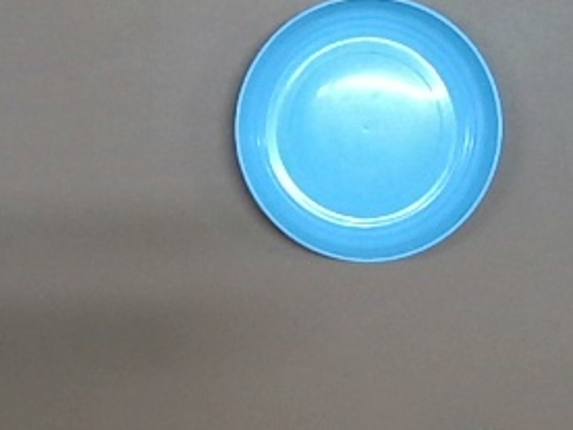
Input: For this image, determine the depth of the surface at <517, 377>. Use metres.
Output: 0.641
Input: Estimate the camera's range to the surface at <165, 420>. Use metres.
Output: 0.642
Input: How far apart are the surface at <165, 420> and the surface at <19, 289> in real space, point to point? Use metres.
Output: 0.153
Input: Find the real distance, not the image one, between the surface at <464, 264> and the surface at <165, 352>. Use metres.
Output: 0.242
Input: Distance of the surface at <165, 352> from the lens? Use metres.
Output: 0.635
Input: So how far is the surface at <495, 129> from the surface at <517, 377>? Use metres.
Output: 0.197
Input: What distance is the surface at <310, 252> from the camera at? Use metres.
Output: 0.626
Input: How far is the surface at <464, 264> from me, looking through this camera? Use metres.
Output: 0.629
